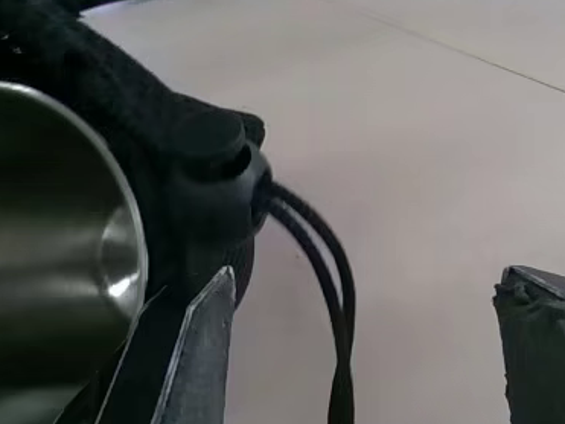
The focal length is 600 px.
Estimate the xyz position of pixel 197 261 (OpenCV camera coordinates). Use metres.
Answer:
(-0.013, 0.008, 0.092)

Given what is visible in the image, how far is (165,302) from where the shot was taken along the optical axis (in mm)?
84

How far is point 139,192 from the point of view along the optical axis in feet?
0.30

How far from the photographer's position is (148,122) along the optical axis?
9.4 cm

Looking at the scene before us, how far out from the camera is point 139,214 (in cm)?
9.2

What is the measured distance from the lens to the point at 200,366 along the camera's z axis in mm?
79

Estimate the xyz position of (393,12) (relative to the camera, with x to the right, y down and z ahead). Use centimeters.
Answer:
(7.7, -13.6, 41.1)

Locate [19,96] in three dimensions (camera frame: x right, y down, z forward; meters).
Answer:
(-0.041, -0.018, 0.096)

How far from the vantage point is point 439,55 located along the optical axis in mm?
327

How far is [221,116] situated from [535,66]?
0.24 m

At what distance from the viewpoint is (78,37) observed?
96 millimetres

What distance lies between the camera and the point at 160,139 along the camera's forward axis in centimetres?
9.2

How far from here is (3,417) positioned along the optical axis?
3.73 inches

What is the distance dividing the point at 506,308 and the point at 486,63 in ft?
0.79
